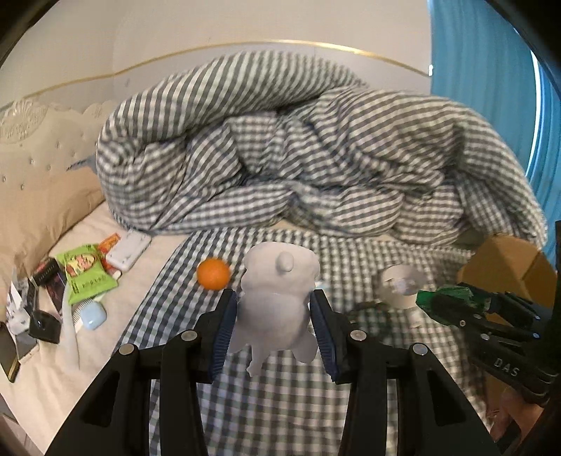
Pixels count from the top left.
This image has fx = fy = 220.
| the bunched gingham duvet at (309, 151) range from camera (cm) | 40 |
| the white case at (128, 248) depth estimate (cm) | 38 |
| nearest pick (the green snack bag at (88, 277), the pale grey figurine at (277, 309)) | pale grey figurine |
